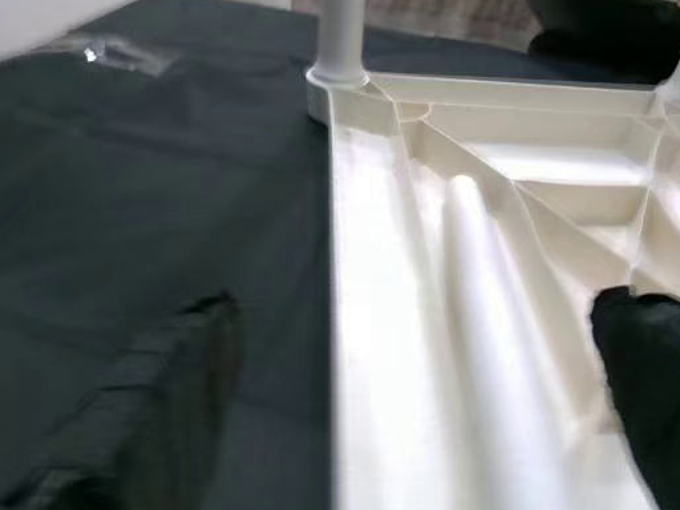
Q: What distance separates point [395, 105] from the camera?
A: Somewhere near 44.4 cm.
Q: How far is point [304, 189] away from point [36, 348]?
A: Around 20.7 cm, point to point.
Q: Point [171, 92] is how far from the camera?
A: That's 51.3 cm.
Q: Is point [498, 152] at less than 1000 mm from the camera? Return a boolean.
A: True
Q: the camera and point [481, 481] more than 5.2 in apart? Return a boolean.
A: True
